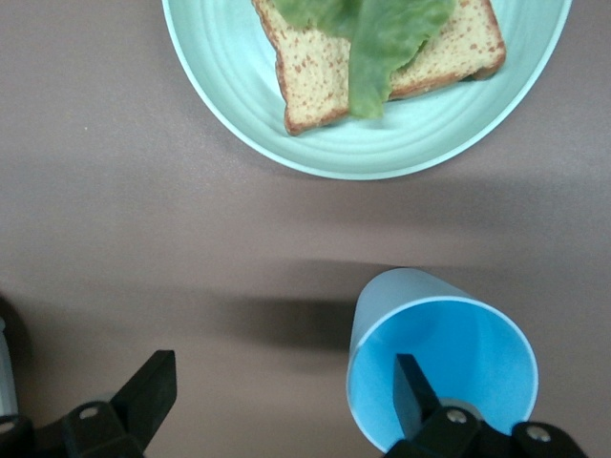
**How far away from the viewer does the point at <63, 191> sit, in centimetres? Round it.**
23 cm

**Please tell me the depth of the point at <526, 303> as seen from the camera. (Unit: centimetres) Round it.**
23 cm

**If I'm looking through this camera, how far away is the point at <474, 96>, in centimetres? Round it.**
20 cm

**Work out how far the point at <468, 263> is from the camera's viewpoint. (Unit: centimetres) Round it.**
22 cm

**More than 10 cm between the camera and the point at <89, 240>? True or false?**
true

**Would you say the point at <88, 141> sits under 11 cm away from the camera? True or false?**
false

